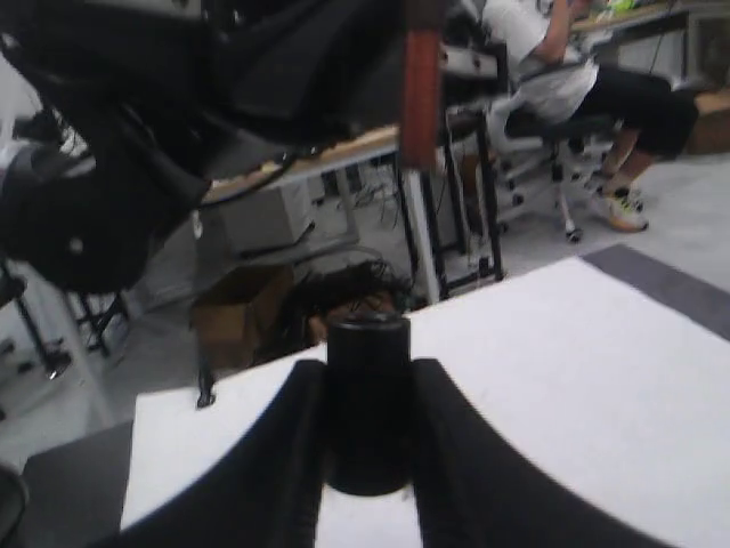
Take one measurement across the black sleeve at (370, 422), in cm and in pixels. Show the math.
Actual span ≈ 3.4 cm
Edge pixels: (370, 313), (370, 496)
Apparent span = 496 − 313 = 183 px
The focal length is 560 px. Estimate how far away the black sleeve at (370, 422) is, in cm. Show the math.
Depth = focal length × actual span / apparent span = 560 × 3.4 / 183 = 10.4 cm
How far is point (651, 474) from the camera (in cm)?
43.7
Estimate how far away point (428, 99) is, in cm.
12.2
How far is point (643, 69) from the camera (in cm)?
325.6
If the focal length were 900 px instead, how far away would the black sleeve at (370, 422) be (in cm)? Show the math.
Depth = focal length × actual span / apparent span = 900 × 3.4 / 183 = 16.7 cm
